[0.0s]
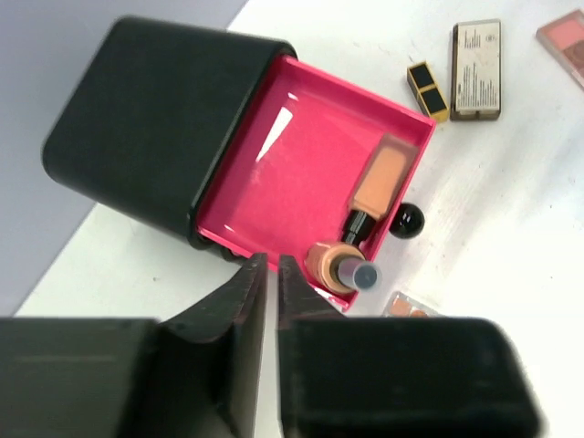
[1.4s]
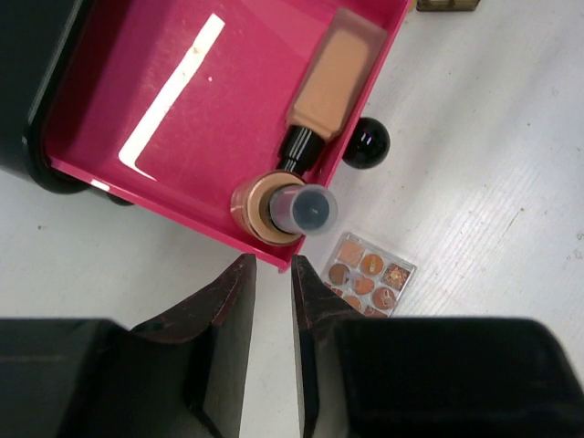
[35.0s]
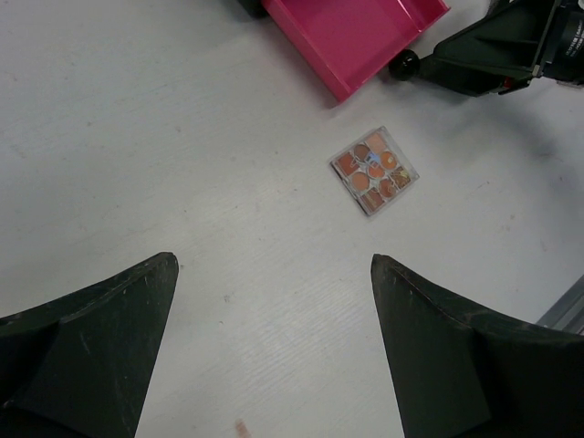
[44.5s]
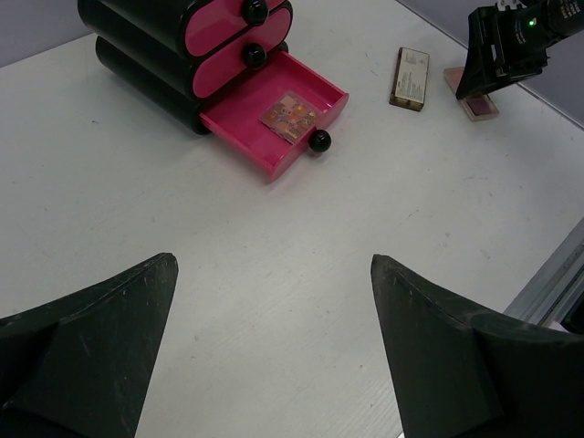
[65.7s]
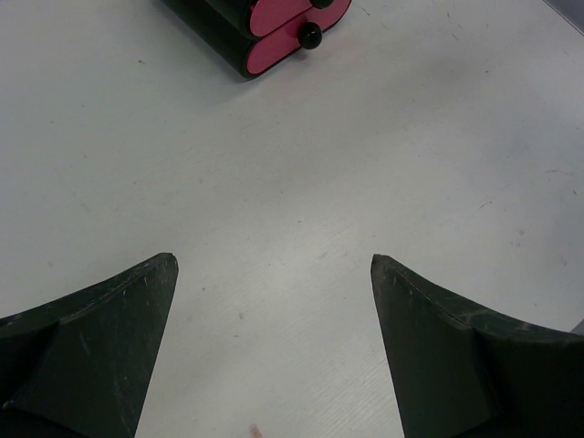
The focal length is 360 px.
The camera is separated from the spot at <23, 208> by 0.359 meters.
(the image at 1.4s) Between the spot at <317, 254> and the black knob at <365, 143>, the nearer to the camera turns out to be the black knob at <365, 143>.
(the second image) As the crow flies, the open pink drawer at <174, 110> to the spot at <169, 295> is 0.188 meters.
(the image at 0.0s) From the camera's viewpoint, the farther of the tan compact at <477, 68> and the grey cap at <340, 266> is the tan compact.
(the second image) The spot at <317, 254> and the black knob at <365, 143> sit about 0.139 meters from each other.
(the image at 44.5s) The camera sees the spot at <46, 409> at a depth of 0.072 meters.
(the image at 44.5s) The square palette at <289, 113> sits 0.505 meters from the camera.
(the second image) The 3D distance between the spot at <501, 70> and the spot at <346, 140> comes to 0.217 meters.
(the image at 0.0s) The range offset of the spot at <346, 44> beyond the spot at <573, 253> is 0.145 meters.
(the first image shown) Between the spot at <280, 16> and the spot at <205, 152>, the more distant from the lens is the spot at <280, 16>.
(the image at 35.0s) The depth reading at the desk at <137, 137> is 0.298 meters.
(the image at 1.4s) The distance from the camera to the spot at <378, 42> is 0.200 meters.
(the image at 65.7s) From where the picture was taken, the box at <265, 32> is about 0.377 meters away.
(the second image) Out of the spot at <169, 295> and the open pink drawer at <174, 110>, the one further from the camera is the spot at <169, 295>.
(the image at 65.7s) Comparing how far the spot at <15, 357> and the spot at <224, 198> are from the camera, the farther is the spot at <224, 198>.
